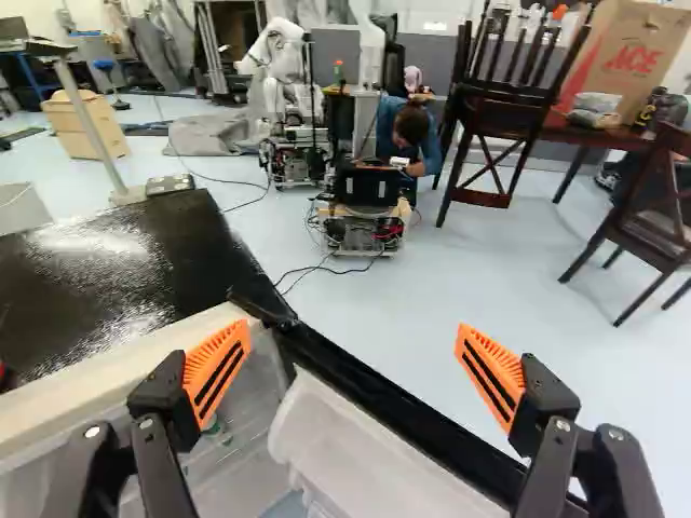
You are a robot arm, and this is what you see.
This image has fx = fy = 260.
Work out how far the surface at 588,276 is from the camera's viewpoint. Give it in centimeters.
161.1 centimeters
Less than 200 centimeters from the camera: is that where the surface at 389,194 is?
Yes
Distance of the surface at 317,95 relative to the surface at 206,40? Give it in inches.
147.0 inches
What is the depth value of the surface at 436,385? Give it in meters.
1.072 meters
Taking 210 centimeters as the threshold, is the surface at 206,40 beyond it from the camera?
Yes
